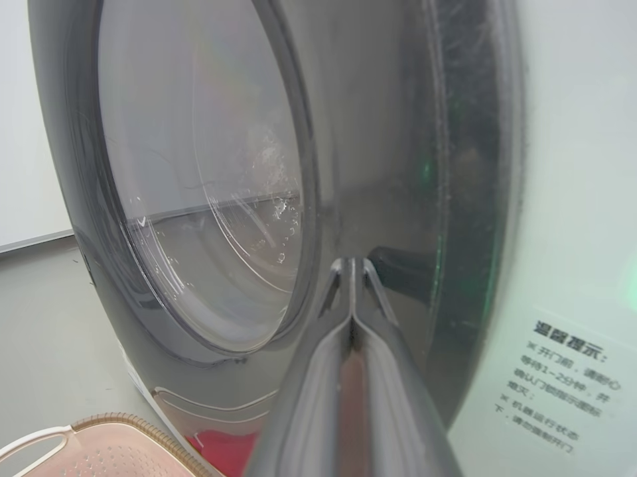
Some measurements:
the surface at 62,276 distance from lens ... 865mm
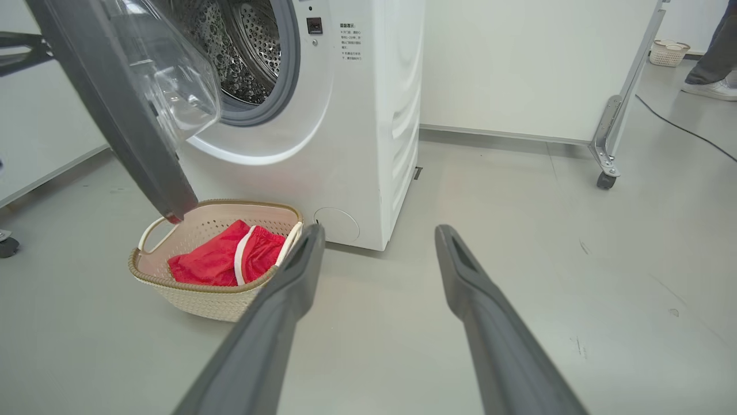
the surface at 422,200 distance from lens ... 805mm
